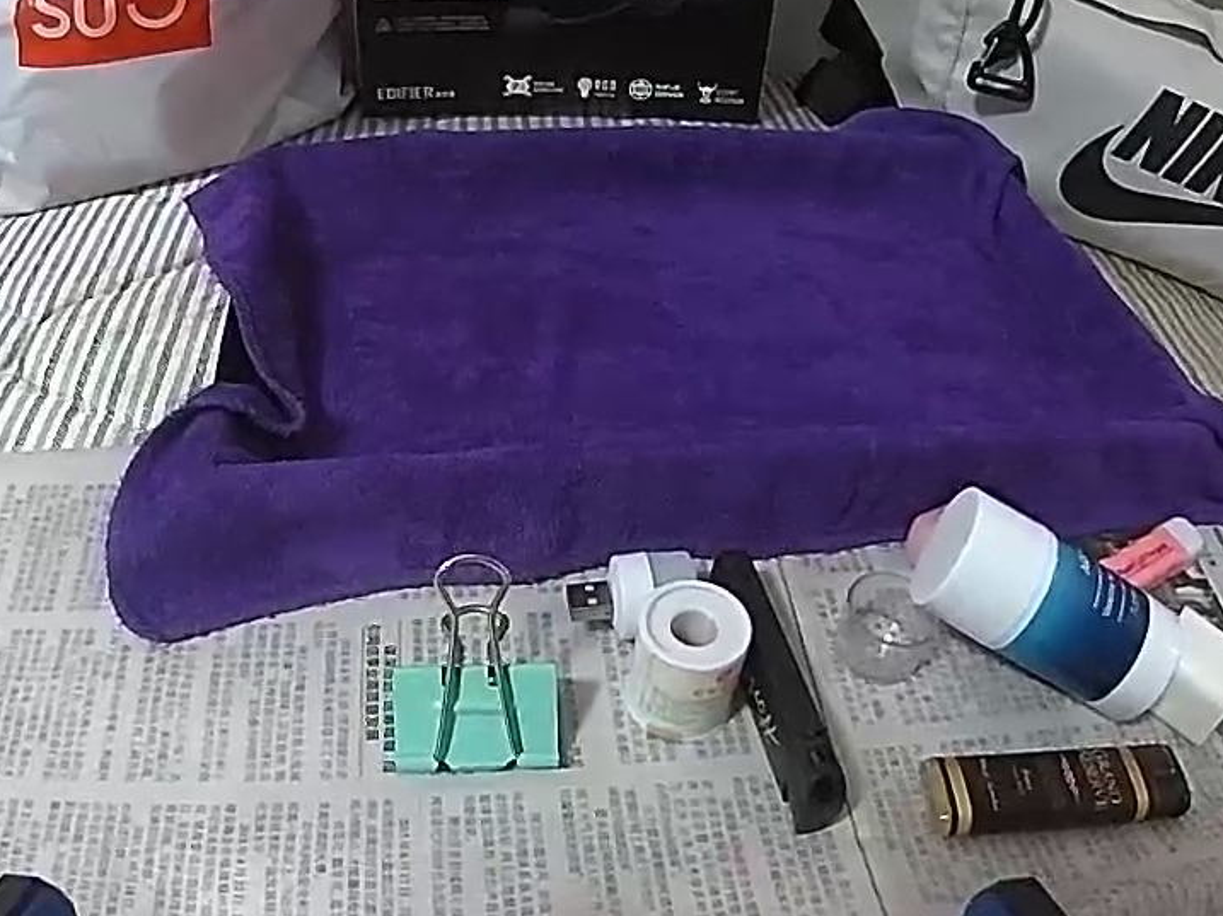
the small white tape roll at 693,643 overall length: 4.0cm
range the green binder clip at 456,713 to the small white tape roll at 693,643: 6.3cm
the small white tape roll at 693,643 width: 2.6cm
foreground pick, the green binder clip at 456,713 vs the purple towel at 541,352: the green binder clip
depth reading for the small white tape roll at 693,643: 26.6cm
